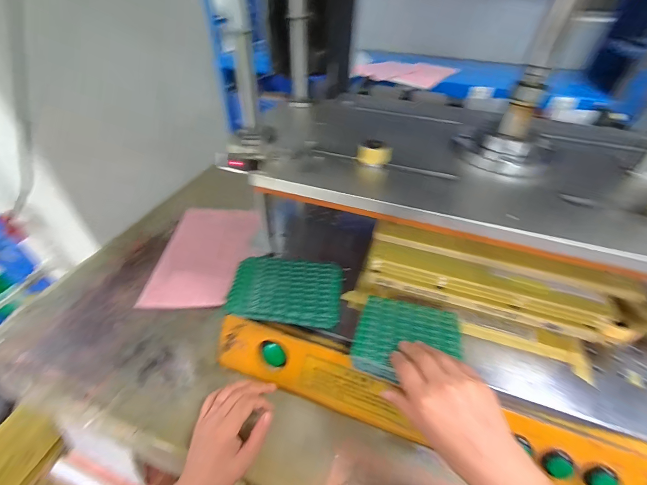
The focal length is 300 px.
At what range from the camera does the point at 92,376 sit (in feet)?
1.45

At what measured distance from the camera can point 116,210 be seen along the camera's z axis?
699 mm

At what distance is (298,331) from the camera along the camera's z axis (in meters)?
0.42

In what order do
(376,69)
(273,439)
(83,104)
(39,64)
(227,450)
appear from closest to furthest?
(227,450), (273,439), (39,64), (83,104), (376,69)

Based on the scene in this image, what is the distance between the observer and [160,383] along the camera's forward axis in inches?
17.31

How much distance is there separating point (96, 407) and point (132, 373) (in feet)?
0.18

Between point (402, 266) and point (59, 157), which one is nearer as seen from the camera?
point (402, 266)

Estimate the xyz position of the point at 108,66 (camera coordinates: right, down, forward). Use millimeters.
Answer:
(-385, -315, 543)

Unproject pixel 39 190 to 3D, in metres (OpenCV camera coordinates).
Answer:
(-0.507, -0.092, 0.543)

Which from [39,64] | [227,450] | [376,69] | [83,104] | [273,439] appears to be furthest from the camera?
[376,69]

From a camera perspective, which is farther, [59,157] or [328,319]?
[59,157]

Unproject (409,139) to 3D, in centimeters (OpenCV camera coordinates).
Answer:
(15.1, -18.1, 53.4)

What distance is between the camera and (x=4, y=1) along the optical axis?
395mm

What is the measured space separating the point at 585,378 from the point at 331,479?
0.34 metres

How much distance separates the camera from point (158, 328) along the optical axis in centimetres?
51.2

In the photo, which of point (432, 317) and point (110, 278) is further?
point (110, 278)

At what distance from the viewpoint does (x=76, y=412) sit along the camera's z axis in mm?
419

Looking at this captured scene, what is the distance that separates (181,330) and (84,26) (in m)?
0.51

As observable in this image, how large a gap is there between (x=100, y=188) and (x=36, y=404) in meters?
0.41

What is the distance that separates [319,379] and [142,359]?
277 mm

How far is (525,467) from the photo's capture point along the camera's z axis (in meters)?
0.26

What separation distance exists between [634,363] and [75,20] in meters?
0.94

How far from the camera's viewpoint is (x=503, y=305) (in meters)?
0.40
